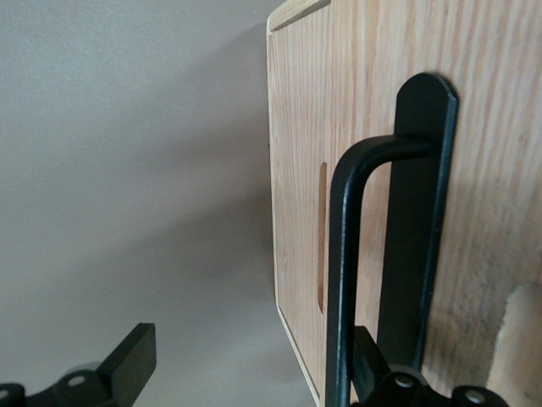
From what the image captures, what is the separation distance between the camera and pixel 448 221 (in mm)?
118

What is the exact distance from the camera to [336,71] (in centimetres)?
18.8

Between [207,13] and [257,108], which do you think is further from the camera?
[257,108]

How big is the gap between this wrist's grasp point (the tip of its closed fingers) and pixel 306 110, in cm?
15.2

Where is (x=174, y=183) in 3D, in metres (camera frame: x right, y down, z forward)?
(-0.104, -0.026, 0.345)

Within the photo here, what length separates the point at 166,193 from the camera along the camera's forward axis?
0.346 meters

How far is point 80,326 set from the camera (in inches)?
14.49

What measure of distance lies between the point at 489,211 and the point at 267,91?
10.95 inches

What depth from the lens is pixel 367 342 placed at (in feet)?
0.413

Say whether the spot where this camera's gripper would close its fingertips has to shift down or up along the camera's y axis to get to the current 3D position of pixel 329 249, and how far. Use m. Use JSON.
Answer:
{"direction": "up", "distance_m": 0.036}

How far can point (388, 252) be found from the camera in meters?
0.150

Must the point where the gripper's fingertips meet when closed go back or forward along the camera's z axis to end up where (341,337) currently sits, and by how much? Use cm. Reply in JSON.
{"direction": "back", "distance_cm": 3.3}

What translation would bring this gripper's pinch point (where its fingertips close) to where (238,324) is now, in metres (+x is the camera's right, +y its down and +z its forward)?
(-0.034, 0.100, 0.268)

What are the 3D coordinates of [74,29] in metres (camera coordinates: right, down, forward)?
(-0.169, -0.151, 0.276)

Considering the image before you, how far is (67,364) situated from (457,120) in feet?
1.491

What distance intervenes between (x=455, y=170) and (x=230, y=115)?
263 millimetres

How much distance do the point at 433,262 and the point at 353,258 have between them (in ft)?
0.104

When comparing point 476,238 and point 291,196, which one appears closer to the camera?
point 476,238

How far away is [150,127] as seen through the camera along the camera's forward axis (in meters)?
0.320

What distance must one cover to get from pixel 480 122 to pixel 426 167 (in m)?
0.025

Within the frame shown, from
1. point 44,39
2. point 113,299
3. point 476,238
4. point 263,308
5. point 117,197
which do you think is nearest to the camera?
point 476,238

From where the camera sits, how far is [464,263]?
11.3 cm

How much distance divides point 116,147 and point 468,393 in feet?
1.067

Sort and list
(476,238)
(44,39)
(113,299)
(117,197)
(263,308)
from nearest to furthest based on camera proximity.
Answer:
(476,238)
(44,39)
(117,197)
(113,299)
(263,308)

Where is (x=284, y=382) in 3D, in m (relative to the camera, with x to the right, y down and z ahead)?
(0.017, 0.262, 0.491)

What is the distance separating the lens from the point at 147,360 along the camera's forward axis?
14.0cm

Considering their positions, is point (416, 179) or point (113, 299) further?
point (113, 299)
